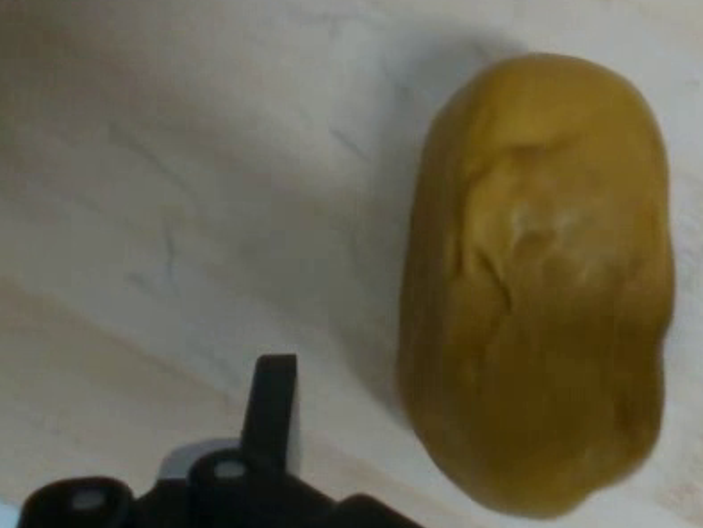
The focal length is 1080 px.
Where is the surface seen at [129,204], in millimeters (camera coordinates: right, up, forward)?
(-49, 13, 237)

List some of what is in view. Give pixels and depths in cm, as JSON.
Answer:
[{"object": "brown-yellow potato", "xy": [539, 279], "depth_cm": 20.2}]

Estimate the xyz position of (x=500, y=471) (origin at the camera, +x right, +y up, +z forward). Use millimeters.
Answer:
(28, -39, 204)

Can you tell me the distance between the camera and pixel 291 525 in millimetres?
123

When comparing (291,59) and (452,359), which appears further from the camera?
(291,59)

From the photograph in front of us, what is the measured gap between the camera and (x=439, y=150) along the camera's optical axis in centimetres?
22.5

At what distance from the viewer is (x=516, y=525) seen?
0.799 ft

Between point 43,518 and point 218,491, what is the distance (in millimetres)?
20

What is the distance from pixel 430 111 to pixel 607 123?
0.048 meters

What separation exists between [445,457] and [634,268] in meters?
0.052

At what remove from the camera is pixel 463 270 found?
0.667 feet

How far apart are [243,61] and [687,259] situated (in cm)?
11.0

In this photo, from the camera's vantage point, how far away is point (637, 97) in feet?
0.698

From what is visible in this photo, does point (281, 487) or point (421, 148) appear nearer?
point (281, 487)

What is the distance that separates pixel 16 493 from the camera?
234mm

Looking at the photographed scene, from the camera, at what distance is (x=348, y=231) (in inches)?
9.46

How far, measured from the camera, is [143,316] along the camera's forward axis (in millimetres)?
237
